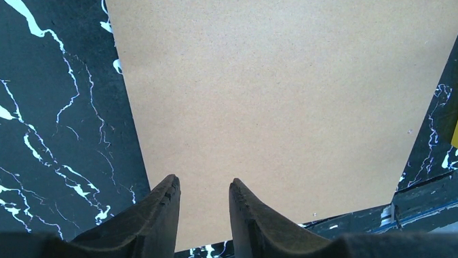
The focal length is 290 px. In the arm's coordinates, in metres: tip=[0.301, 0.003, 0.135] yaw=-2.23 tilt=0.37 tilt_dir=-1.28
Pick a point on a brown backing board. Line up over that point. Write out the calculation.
Brown backing board: pixel (281, 71)
Spot straight below the gripper: (174, 93)
Error right in the picture ≈ 0.093 m
Error up in the picture ≈ 0.012 m
Picture right, in the arm's axes = (cos(yaw), sin(yaw)) = (cos(-2.23), sin(-2.23)) = (-0.612, -0.790)
Picture up, in the arm's axes = (-sin(yaw), cos(yaw)) = (0.790, -0.612)
Move = error right × picture right + error up × picture up = 0.093 × (-0.612, -0.790) + 0.012 × (0.790, -0.612) = (-0.047, -0.081) m
Target = tip + move = (0.301, 0.003) + (-0.047, -0.081) = (0.254, -0.078) m
Length of the move = √((-0.047)² + (-0.081)²) = 0.094 m
Lined up before the move (within 0.02 m)? 0.094 ≥ 0.02, so no
